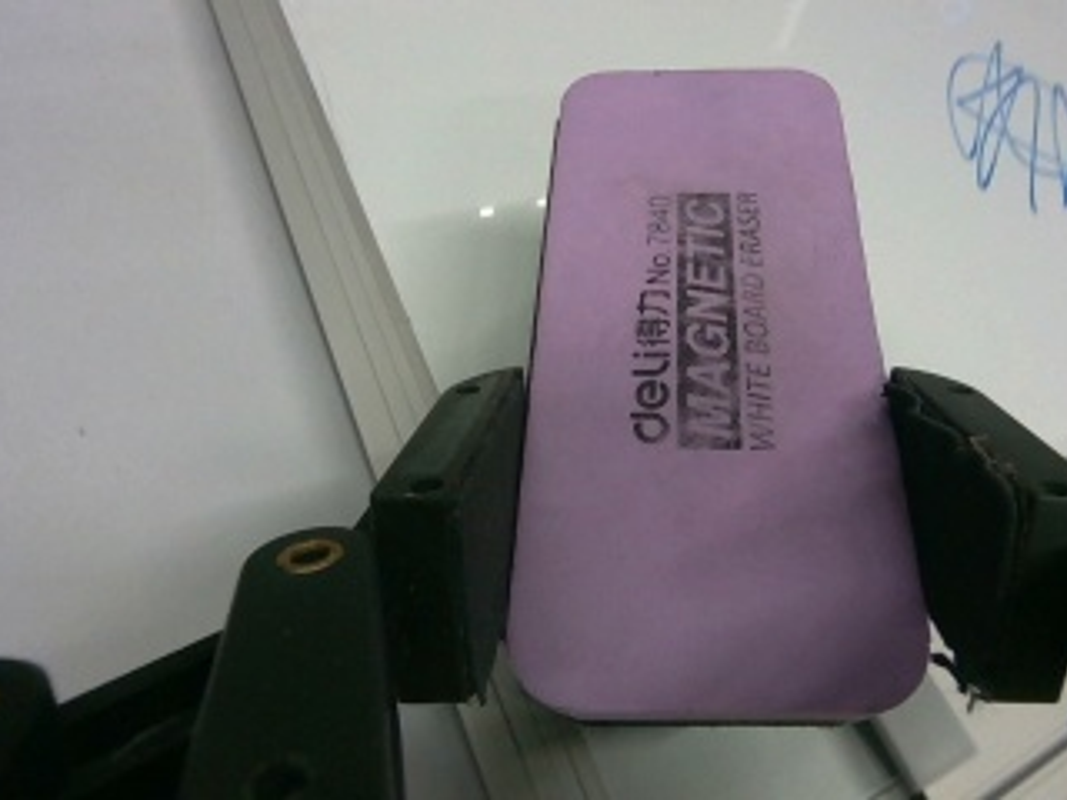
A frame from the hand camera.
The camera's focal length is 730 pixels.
For the purple rectangular foam eraser to come early in a sideways sweep across the picture, which side should the sweep start on, left or right? -> right
Of two statements, 'the purple rectangular foam eraser is left of the centre' and 'the purple rectangular foam eraser is right of the centre', which is true, the second or the first? -> the second
